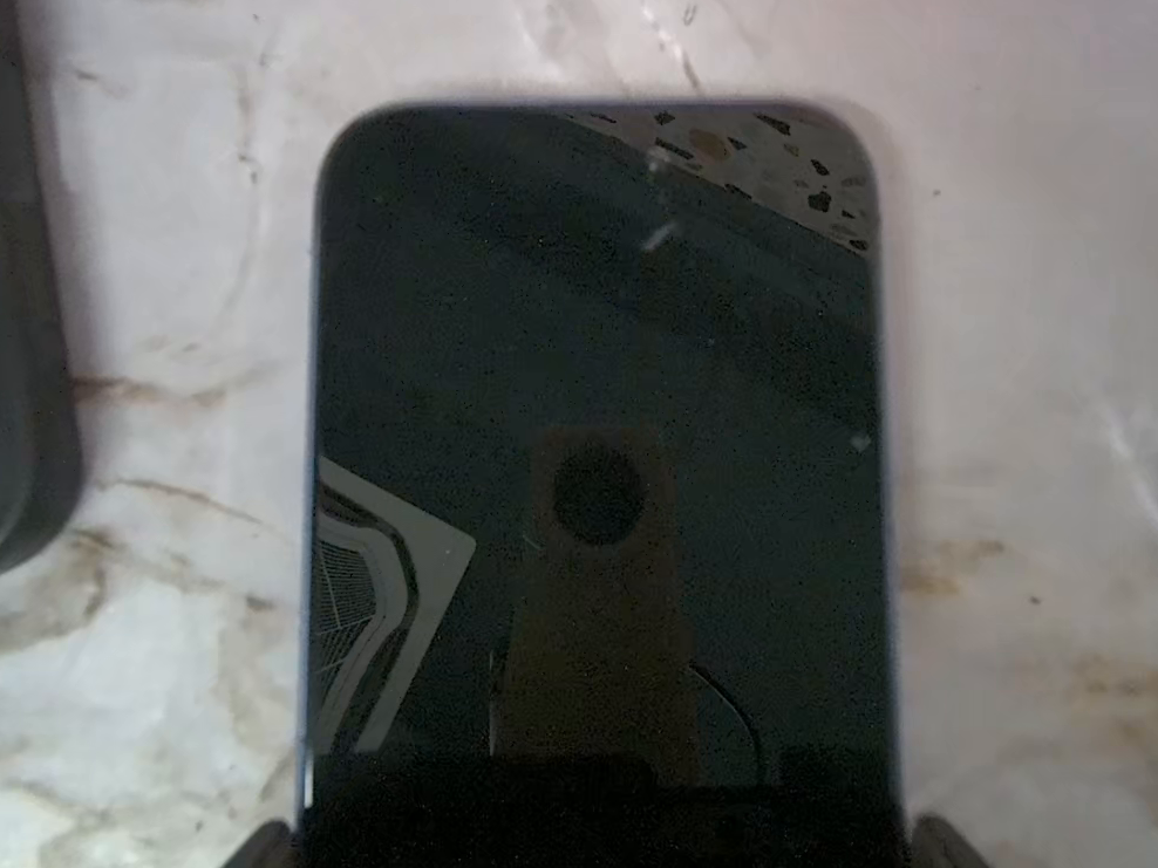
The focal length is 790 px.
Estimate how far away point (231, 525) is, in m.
0.10
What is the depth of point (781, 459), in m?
0.10
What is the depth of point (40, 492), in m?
0.10
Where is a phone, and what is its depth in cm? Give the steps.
Location: (601, 811)
Opposite edges: (310, 611), (891, 611)
Size in the image = 891 − 310 = 581 px
Actual size ≈ 6.9 cm
Distance from the camera = focal length × actual size / size in the image = 790 × 6.9 / 581 = 9.4 cm
